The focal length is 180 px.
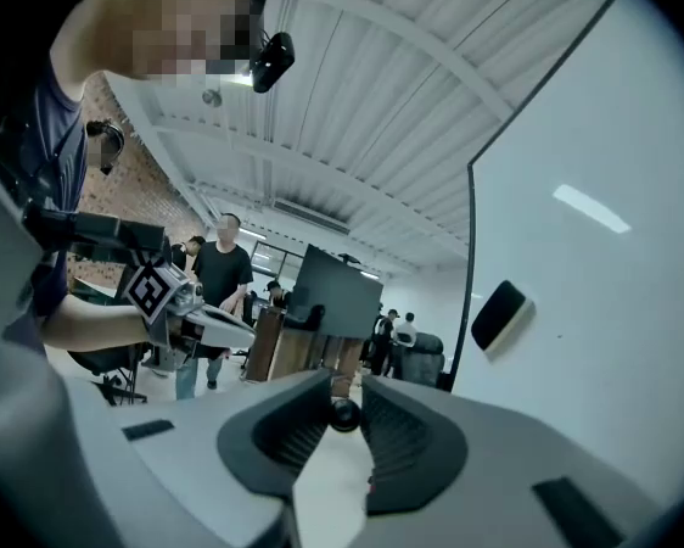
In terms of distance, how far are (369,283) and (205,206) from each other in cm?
416.5

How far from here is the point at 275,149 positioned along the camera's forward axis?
1.974 m

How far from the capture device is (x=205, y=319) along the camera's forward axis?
8.96 inches

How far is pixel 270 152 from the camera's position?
6.438 feet

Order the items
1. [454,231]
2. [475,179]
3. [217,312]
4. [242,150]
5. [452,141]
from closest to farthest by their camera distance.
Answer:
[217,312]
[475,179]
[452,141]
[242,150]
[454,231]

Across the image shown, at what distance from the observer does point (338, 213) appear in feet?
10.923

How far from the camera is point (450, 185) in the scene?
1938 mm

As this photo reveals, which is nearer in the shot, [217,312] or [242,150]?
[217,312]

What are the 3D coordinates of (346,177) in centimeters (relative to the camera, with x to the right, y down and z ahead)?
(5.4, -127.5, 227.7)

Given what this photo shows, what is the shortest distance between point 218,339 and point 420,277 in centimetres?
494.0

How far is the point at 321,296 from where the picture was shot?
1622 millimetres

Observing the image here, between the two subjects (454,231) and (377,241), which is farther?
(377,241)

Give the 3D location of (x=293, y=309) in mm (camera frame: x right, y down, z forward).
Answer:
(-382, 284, 1422)

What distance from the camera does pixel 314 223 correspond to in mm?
3091

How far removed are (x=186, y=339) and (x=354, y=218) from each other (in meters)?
3.369

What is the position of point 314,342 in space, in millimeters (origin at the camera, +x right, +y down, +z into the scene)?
(-282, 704, 1806)

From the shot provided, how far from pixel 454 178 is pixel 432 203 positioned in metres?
0.570

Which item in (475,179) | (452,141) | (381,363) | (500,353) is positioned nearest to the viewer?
(500,353)

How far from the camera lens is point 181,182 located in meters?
2.592

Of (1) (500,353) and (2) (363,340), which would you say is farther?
(2) (363,340)

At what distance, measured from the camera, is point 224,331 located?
23.7 centimetres

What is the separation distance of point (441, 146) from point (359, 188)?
1133mm

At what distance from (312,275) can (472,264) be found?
1288mm
